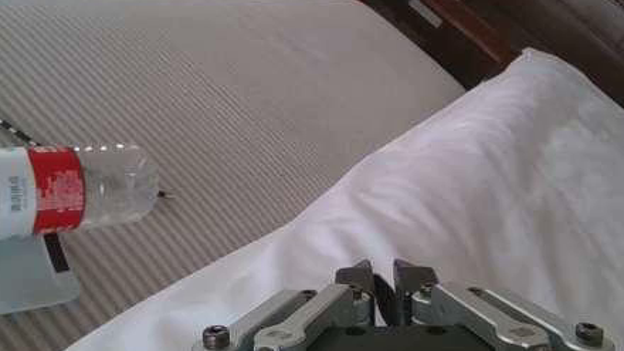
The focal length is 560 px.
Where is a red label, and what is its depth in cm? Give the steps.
Position in the image: (57, 166)
Edges: (54, 147), (60, 231)
Apparent size = sqrt((60 - 54)^2 + (231 - 147)^2) = 84 px
Real size: about 5.9 cm
Distance = focal length * real size / apparent size = 560 * 5.9 / 84 = 39.3 cm
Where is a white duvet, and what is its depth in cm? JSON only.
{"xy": [532, 191], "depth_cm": 60.0}
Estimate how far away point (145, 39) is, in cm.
71.5
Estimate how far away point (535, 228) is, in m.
0.507
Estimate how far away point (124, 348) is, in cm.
25.8
